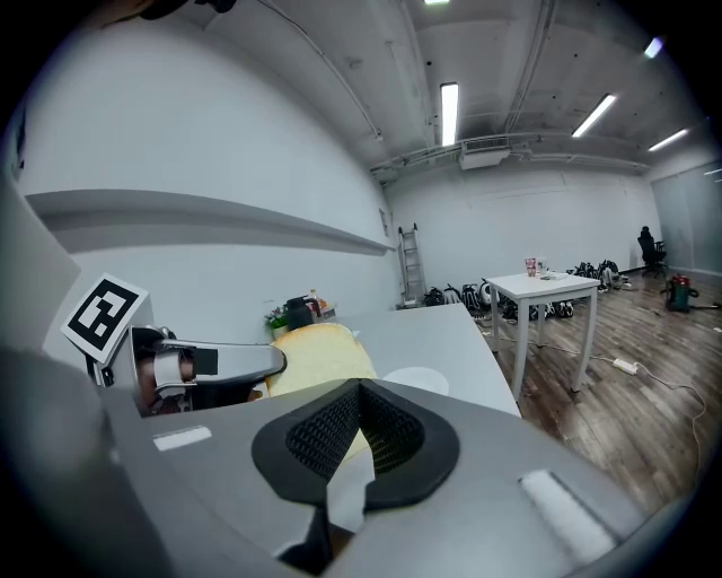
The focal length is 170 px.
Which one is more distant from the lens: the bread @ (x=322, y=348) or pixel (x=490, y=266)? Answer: Pixel (x=490, y=266) is the more distant one.
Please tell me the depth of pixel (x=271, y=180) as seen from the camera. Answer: I'd say 82.1 centimeters.
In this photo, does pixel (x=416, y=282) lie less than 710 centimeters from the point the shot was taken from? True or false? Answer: True
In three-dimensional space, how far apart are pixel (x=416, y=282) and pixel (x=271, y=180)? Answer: ~334.4 centimeters
